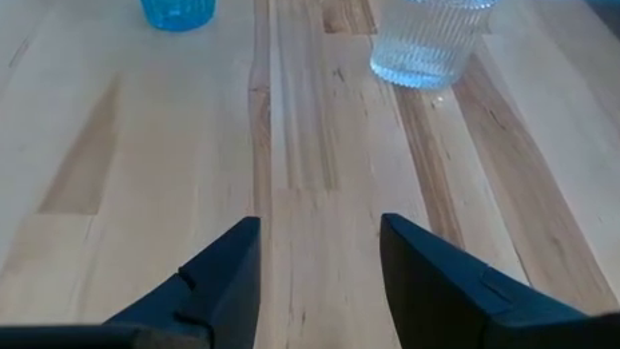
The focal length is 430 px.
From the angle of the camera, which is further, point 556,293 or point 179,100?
point 179,100

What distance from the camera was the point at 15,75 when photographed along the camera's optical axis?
0.279 meters

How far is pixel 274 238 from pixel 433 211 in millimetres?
93

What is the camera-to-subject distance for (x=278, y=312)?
20.7 centimetres

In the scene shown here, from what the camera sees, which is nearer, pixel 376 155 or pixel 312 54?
pixel 376 155

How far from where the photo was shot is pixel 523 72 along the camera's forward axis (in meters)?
0.342

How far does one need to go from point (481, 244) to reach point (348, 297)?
8.3 cm

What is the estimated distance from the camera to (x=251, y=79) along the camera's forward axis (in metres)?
0.303

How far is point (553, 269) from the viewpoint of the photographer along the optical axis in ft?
0.785

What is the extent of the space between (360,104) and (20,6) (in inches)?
11.10

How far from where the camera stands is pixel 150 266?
0.212 metres

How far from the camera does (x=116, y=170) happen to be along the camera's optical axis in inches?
9.57

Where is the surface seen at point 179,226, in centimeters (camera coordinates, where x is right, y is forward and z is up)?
(-6.9, 22.7, -2.8)

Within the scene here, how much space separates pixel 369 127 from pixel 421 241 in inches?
8.04

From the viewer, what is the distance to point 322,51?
33.1 cm

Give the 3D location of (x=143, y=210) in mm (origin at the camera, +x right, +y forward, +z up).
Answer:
(-90, 230, -20)

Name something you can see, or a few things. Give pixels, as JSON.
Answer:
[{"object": "clear ribbed vase", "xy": [433, 23]}]

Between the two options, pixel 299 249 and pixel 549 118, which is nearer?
pixel 299 249
